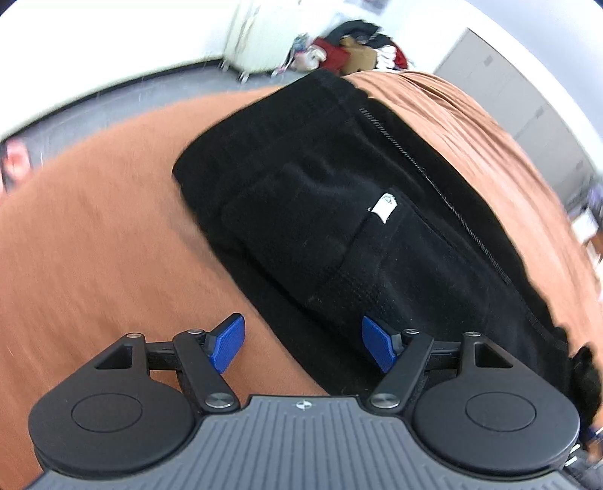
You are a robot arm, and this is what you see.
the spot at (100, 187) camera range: 17 centimeters
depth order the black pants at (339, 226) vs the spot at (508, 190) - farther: the spot at (508, 190)
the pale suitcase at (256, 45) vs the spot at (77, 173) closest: the spot at (77, 173)
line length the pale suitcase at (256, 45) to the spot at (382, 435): 153 centimeters
